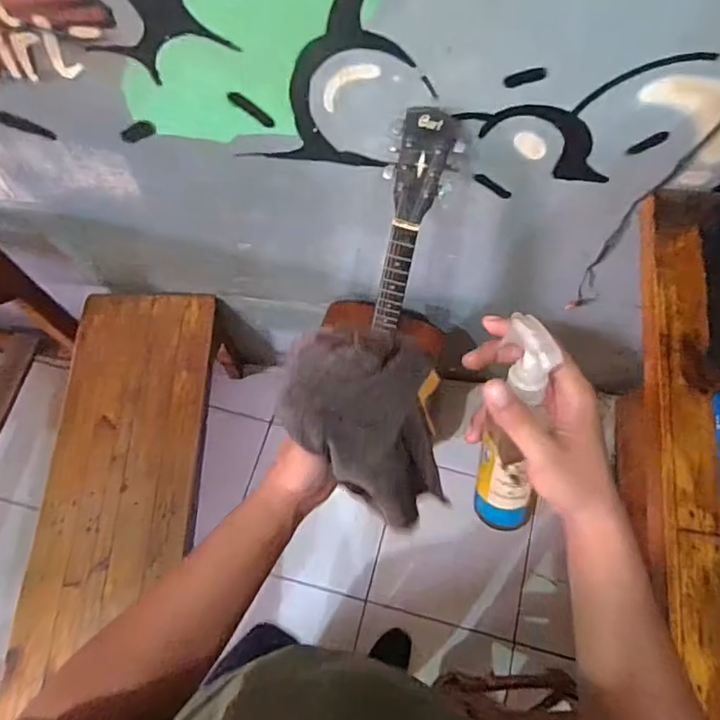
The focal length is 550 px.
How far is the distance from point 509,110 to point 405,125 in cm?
14.8

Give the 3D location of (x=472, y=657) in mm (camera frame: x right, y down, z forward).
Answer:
(293, 772, 1408)

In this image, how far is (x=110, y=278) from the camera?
1.358m

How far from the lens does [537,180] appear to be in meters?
0.904

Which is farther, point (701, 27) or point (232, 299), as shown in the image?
point (232, 299)

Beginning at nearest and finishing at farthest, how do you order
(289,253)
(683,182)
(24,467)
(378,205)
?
(683,182)
(378,205)
(289,253)
(24,467)

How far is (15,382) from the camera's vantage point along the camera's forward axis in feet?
5.308

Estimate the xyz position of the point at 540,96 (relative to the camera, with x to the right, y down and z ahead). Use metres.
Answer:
(0.249, -0.361, 0.754)

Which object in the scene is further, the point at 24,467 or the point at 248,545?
the point at 24,467

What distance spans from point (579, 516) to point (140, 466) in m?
1.031

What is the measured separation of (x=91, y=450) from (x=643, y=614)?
1.147m

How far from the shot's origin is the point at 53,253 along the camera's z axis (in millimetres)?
1330

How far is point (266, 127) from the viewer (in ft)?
2.815

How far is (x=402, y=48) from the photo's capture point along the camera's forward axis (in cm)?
71.3

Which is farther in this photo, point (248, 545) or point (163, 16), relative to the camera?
point (163, 16)

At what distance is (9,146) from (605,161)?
3.201ft

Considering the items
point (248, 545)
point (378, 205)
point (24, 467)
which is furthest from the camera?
point (24, 467)

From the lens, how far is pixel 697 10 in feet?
2.025

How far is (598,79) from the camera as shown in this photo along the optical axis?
719 millimetres

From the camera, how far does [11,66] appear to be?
0.811 metres

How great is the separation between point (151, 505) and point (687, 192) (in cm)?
115.4

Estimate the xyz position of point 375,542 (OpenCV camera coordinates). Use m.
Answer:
(0.046, 0.508, 1.530)

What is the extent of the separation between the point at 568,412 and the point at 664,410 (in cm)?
45.1
